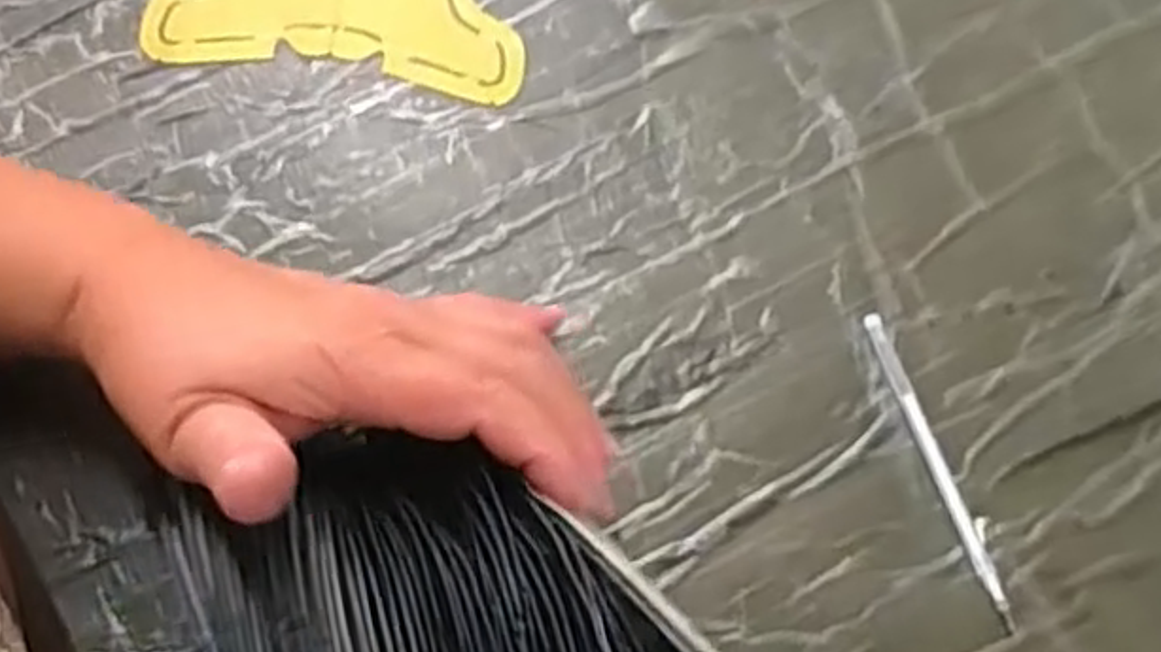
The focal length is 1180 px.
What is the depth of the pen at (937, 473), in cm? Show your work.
Edges: (864, 317), (1014, 629)
Real size across the view ≈ 11.7 cm
Size in pixels = sqrt((1014 - 864)^2 + (629 - 317)^2) = 346 px
Depth = focal length * real size / size in pixels = 1180 * 11.7 / 346 = 39.9 cm
